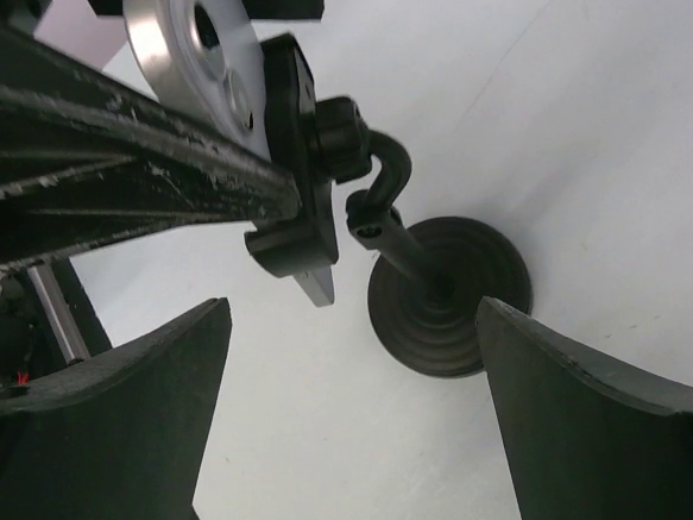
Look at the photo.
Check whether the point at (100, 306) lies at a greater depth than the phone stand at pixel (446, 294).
yes
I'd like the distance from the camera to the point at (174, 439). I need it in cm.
~10.7cm
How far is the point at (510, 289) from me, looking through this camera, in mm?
~299mm
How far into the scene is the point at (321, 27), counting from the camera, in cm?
~46.2cm
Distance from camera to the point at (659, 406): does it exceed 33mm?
yes
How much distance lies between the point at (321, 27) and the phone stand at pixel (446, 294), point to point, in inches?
~12.2in
